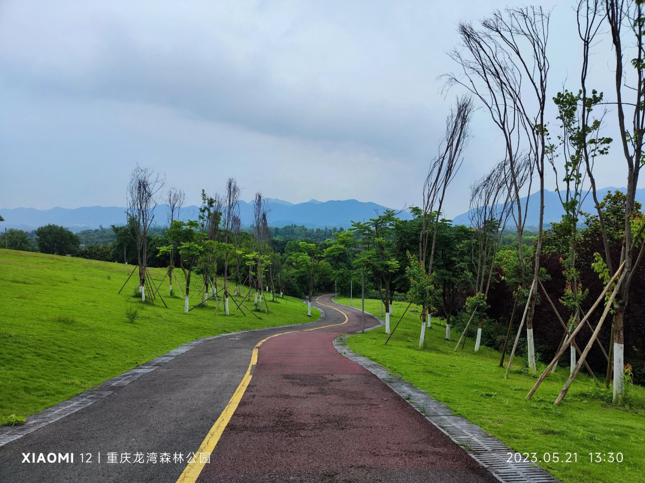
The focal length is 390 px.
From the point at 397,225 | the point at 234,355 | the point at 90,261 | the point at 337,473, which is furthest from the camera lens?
the point at 90,261

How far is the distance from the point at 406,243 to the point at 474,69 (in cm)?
1713

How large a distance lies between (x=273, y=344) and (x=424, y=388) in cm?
952

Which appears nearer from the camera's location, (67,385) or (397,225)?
(67,385)

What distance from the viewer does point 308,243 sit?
44.0m

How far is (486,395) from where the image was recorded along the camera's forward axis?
345 inches

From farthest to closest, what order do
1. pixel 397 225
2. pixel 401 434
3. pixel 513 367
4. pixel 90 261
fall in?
pixel 90 261 → pixel 397 225 → pixel 513 367 → pixel 401 434

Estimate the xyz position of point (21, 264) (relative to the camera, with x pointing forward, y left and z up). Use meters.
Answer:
(37.62, 29.17, -2.25)

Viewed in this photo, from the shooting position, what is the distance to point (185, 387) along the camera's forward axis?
8273 mm

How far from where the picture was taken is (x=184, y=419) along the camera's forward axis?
19.7 feet

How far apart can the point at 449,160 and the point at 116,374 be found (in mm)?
20468

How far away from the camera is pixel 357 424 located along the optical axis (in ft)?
19.4

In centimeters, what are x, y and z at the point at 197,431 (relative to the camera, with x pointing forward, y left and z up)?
(547, 177, -267)

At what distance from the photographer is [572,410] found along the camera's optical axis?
811 cm

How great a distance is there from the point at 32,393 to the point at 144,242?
24880 mm

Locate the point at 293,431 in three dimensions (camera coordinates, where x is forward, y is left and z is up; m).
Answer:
(5.50, 0.41, -2.70)

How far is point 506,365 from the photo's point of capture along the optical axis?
18609 millimetres

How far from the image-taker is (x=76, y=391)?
8.13m

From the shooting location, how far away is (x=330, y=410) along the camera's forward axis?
6.64 metres

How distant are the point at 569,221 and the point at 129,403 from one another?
14.2 metres

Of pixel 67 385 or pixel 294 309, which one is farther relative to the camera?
pixel 294 309

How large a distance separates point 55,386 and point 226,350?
7020mm

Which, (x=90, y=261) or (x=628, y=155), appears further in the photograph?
(x=90, y=261)
